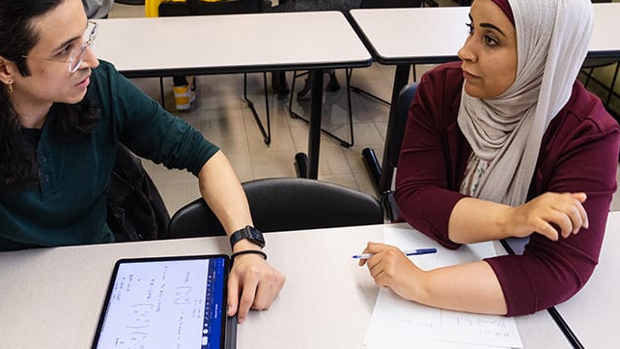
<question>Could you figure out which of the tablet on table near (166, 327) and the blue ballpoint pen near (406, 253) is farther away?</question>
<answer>the blue ballpoint pen</answer>
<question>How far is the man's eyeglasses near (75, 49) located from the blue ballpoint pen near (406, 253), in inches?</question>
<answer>26.3 in</answer>
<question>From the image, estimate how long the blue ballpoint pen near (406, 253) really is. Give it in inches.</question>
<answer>5.9 in</answer>
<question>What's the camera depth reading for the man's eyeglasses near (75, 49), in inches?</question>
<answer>40.5 in</answer>
